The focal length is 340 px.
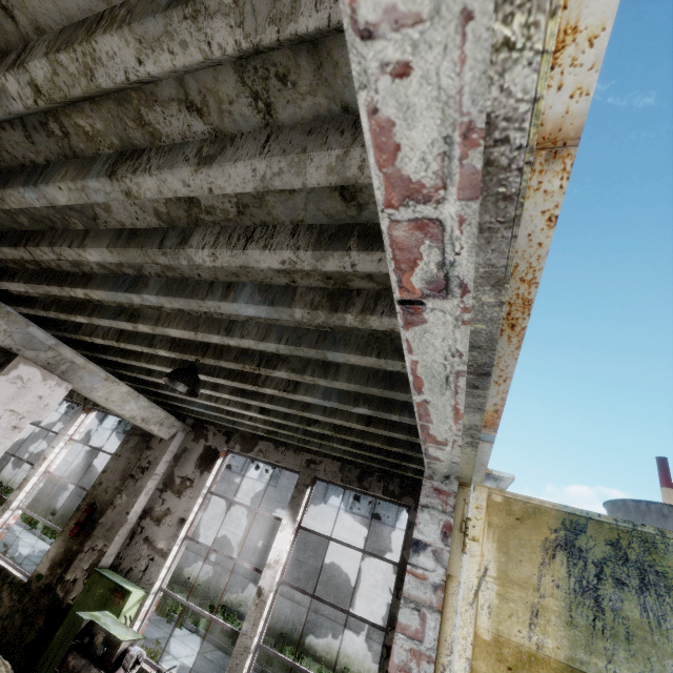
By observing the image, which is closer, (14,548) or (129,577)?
(129,577)

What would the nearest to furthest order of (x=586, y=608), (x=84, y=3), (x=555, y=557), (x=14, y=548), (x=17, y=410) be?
(x=84, y=3) → (x=586, y=608) → (x=555, y=557) → (x=17, y=410) → (x=14, y=548)

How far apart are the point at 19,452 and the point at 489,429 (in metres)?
29.3

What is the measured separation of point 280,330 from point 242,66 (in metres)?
1.93

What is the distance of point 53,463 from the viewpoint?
7746 mm

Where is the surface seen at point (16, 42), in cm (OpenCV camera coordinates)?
(-154, -142, 162)

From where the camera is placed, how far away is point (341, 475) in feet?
18.9

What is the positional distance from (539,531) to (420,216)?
2105 mm

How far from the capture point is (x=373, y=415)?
11.8 feet

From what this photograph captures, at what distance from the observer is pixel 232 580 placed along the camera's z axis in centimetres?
1419

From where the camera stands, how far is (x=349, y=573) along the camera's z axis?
13.3m

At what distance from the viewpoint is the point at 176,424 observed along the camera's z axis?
679 cm

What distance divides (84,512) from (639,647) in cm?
808

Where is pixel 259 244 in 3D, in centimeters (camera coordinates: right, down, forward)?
(-47, -56, 204)

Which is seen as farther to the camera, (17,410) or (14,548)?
(14,548)

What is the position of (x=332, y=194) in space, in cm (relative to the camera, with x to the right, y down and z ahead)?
(-2, -73, 173)

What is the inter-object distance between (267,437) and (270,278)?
4769 millimetres

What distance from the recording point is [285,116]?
1489mm

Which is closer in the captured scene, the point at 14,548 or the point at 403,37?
the point at 403,37

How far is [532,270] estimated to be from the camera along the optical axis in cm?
199

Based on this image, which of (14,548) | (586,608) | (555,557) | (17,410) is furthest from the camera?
(14,548)

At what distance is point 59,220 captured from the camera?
279cm

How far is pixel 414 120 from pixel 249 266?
5.59 feet
